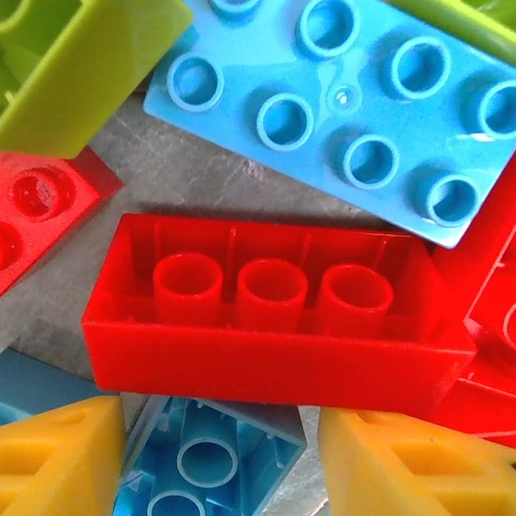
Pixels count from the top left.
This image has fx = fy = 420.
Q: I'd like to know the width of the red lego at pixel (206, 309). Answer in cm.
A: 3.4 centimeters or so.
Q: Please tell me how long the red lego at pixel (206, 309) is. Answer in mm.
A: Maybe 61 millimeters.
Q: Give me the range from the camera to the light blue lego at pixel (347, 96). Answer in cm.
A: 7.1 centimeters.
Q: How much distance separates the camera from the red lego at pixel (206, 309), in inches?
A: Around 2.8 inches.
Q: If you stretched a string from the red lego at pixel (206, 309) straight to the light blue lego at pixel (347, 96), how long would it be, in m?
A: approx 0.043 meters
